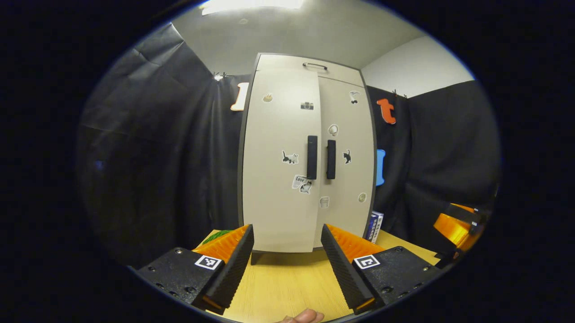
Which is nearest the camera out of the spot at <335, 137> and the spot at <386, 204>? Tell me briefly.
The spot at <335, 137>, it seems.

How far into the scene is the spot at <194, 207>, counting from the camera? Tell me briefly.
The depth is 767 millimeters.

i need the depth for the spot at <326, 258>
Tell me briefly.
The spot at <326, 258> sits about 523 millimeters away.

